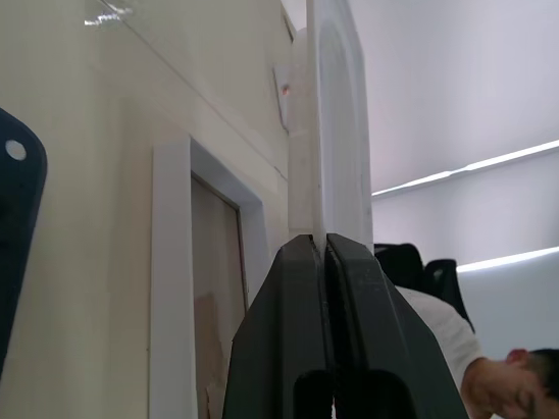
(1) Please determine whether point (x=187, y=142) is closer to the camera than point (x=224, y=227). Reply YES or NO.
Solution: YES
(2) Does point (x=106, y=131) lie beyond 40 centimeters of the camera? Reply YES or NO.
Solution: NO
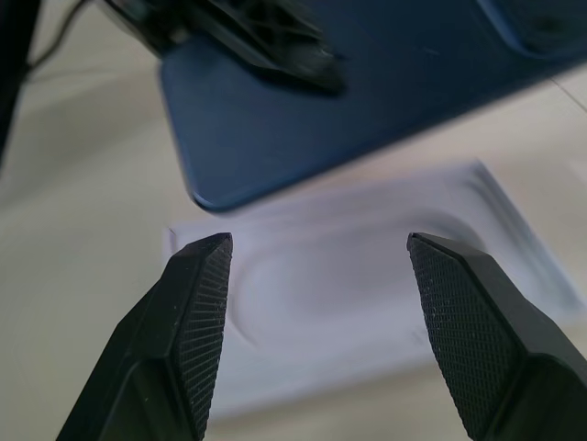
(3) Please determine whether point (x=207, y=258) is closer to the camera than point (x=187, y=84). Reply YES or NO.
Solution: YES
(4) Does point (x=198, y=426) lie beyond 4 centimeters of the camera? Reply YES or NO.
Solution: YES
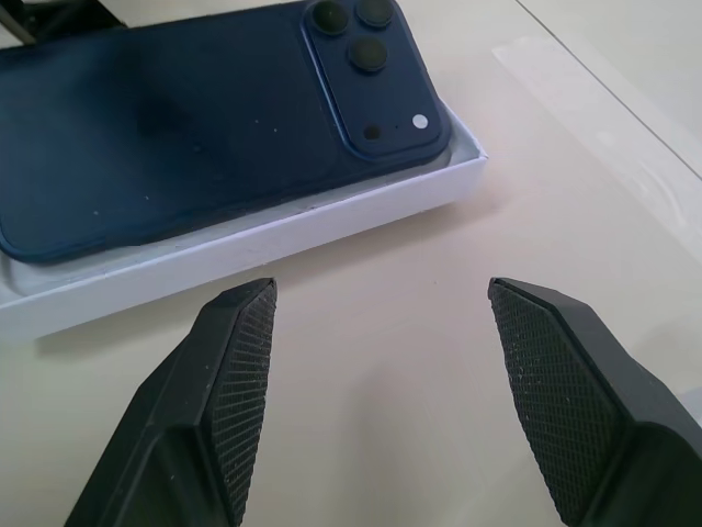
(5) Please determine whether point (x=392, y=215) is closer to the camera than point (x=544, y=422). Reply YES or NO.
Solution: NO
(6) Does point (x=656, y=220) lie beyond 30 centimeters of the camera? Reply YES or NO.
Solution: NO
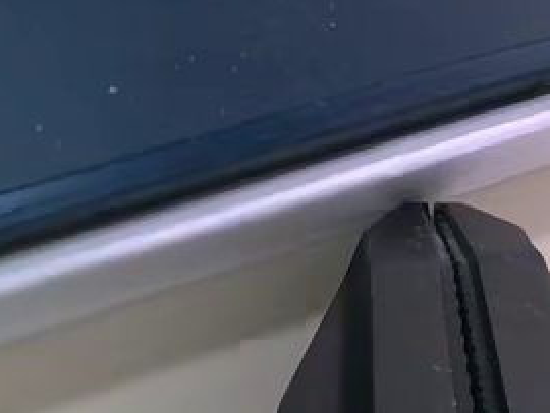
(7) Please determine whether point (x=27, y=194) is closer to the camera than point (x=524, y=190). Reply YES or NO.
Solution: YES
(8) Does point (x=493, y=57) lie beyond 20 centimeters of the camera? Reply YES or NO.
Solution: NO
